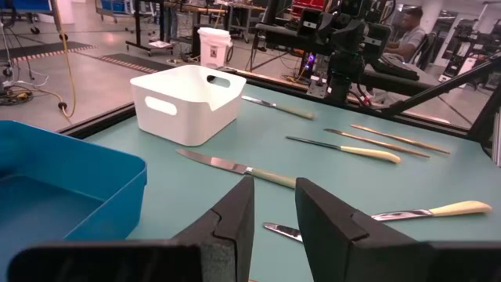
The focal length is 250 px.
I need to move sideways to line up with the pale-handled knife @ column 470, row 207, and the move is 30.6 cm to the right.
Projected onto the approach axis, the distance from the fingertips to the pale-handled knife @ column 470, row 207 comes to 21.6 cm.
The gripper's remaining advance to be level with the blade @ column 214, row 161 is 24.5 cm.
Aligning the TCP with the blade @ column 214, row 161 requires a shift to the left.
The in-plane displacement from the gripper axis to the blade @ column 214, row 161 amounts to 6.7 cm to the left and 9.7 cm down.
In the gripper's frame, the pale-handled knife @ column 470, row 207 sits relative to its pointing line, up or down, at 15.6 cm down.
